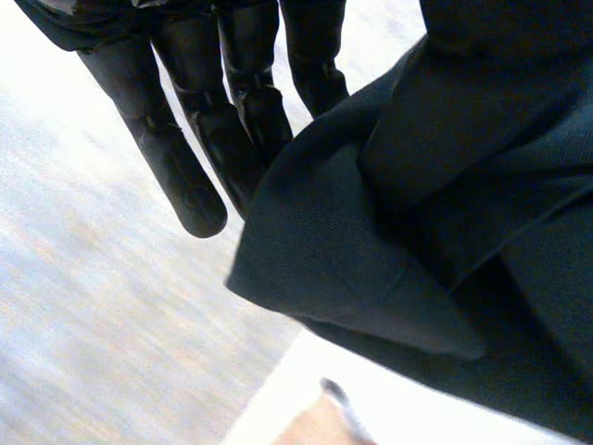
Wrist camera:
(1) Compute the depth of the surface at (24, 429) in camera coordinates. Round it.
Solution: 0.52 m
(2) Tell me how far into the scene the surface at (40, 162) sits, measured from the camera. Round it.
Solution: 0.53 m
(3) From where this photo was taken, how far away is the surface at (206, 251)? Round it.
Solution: 0.61 m
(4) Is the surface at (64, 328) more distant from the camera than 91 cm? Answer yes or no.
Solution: no
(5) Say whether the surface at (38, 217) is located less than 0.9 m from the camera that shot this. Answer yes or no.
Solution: yes
